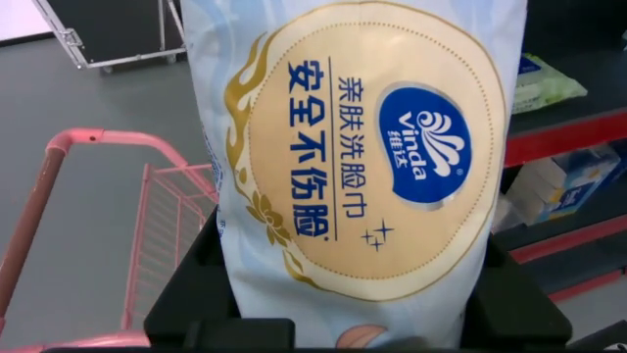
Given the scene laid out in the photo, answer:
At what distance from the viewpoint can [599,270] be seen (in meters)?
1.04

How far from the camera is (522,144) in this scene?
16.40 inches

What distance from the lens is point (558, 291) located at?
3.328 feet

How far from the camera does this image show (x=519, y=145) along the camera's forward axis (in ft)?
1.37

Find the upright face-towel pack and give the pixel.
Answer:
(362, 146)
